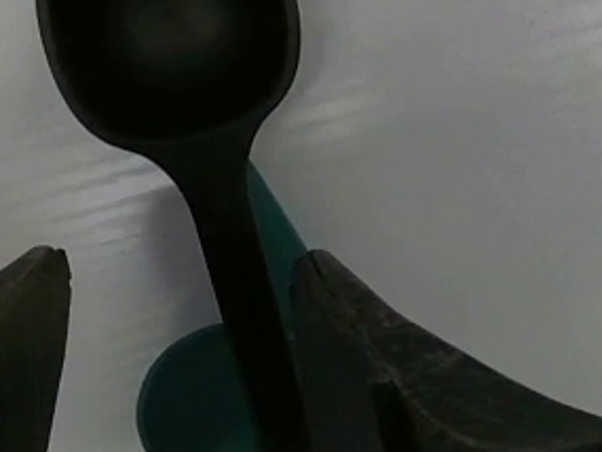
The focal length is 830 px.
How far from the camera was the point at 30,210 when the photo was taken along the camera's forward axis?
0.585 feet

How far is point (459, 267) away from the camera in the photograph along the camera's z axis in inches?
6.73

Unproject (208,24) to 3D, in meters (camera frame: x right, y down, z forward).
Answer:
(-0.017, -0.037, 0.150)

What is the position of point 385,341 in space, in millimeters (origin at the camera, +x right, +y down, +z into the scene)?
(9, 13, 98)

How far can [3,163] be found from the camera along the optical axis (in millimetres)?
177

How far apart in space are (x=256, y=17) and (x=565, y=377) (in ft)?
0.31

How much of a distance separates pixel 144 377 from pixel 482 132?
0.09m

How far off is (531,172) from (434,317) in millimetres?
35

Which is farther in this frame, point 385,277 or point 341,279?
point 385,277

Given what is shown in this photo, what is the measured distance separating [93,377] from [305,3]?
3.69 inches

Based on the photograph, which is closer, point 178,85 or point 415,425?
point 415,425

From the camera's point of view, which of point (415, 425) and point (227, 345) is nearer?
point (415, 425)

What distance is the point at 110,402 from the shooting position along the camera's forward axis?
0.606 ft

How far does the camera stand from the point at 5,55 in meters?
0.17

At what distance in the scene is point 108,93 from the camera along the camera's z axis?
0.15 meters

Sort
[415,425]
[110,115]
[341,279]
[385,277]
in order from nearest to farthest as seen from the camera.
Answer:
[415,425]
[341,279]
[110,115]
[385,277]

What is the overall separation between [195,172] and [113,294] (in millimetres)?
44

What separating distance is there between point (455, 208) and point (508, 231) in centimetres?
1.1

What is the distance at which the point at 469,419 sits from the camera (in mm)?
74

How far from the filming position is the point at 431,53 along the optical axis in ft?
0.54

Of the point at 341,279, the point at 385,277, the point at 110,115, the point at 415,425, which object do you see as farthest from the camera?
the point at 385,277

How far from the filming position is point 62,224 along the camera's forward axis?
178mm

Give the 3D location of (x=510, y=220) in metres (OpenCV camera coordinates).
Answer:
(0.041, -0.001, 0.168)
